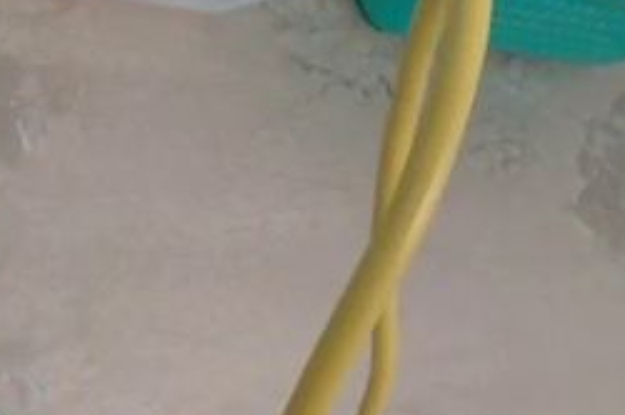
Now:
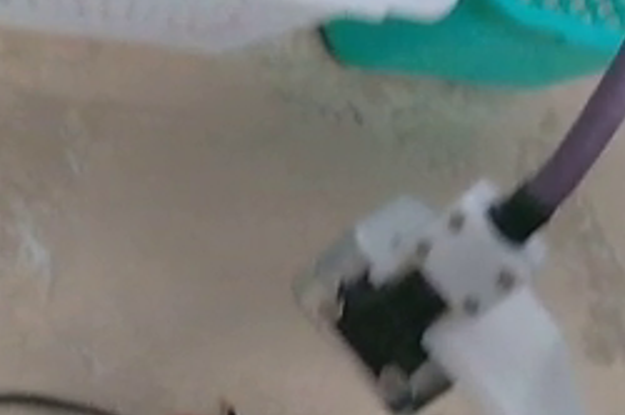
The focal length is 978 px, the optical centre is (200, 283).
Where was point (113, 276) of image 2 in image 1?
[65, 280]
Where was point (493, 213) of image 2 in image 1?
moved
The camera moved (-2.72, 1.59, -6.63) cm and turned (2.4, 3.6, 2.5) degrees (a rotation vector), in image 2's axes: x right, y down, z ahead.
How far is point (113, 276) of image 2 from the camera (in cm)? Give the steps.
Match in image 1: (65, 280)
Lens distortion: small
Without the rotation = (65, 280) rotated by (-2.4, -3.6, -2.5) degrees = (3, 328)
Disparity in x = 3 - 113 = -110 px
Pixels from centre = 3 - 200 = -197 px
Depth = (focal length · move right - pixels from centre · move ahead) / disparity = (978 · (-2.72) - (-197) · (-6.63)) / (-110) = (-2660.16 - 1306.11) / (-110) = -3966.27 / (-110) = 36.1 cm
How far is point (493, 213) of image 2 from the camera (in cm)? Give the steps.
Match in image 1: it moved, so can't triangulate
Depth ≈ 19.1 cm
